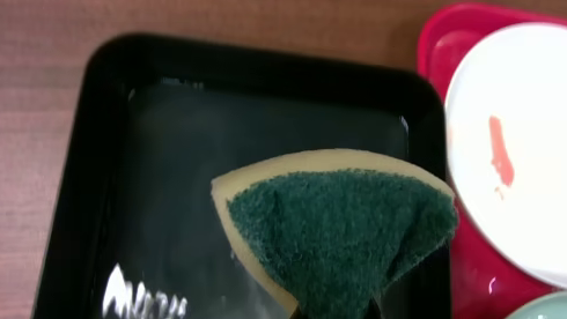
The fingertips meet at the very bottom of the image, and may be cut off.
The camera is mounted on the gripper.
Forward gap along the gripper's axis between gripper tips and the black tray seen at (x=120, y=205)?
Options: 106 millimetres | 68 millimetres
106 millimetres

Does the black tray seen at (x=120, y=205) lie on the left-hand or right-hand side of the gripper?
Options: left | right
left

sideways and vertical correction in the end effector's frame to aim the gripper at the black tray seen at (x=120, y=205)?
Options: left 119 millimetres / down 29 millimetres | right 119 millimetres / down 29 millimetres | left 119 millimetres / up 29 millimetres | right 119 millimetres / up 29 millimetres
left 119 millimetres / down 29 millimetres

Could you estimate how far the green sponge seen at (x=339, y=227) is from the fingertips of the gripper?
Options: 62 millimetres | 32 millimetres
32 millimetres

